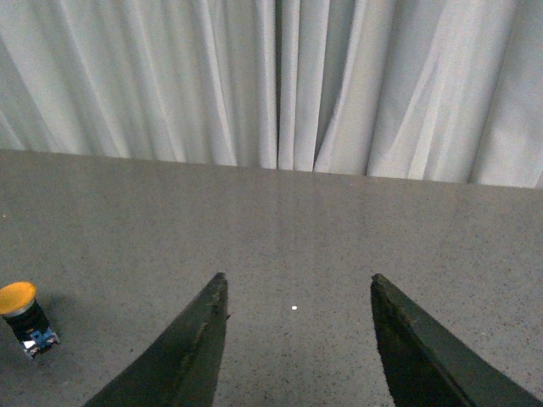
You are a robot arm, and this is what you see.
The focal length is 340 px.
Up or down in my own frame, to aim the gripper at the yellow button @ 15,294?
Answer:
Down.
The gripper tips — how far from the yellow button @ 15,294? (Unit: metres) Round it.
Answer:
0.34 m.
